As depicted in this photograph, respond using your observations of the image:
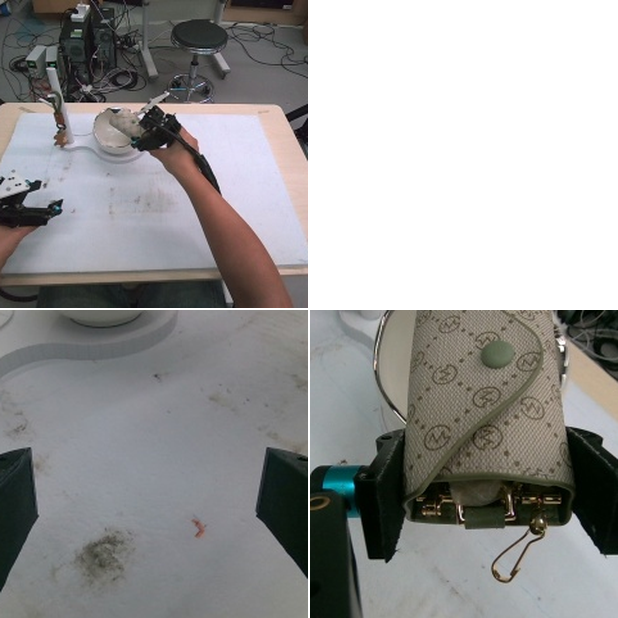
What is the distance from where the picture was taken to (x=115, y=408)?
227 millimetres

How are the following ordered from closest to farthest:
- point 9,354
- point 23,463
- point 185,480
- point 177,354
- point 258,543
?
1. point 23,463
2. point 258,543
3. point 185,480
4. point 9,354
5. point 177,354

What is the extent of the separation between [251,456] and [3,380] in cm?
20.2

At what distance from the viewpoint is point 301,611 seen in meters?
0.148

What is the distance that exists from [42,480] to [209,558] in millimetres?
106

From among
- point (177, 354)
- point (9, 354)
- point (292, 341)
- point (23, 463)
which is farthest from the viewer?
point (292, 341)

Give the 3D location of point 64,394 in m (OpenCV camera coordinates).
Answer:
(-0.071, -0.055, 0.233)

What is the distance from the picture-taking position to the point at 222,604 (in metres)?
0.146

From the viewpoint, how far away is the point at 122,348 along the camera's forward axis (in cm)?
26.6

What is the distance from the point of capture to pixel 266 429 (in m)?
0.224

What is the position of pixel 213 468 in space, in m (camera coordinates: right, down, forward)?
(0.037, 0.003, 0.198)

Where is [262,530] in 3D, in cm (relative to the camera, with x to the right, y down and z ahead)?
(5.9, 3.6, 17.3)

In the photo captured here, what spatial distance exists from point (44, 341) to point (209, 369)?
0.145 m

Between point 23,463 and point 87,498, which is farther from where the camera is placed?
point 87,498

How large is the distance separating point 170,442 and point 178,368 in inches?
3.43

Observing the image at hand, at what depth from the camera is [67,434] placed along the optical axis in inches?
8.19

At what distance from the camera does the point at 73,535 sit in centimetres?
16.0

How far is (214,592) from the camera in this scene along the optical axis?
14.9 cm

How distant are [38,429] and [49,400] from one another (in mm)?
32

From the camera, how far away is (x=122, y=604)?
0.462ft

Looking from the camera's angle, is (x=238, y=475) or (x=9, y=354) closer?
(x=238, y=475)

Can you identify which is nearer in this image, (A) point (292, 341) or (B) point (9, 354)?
(B) point (9, 354)

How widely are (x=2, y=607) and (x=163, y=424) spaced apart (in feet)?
0.493
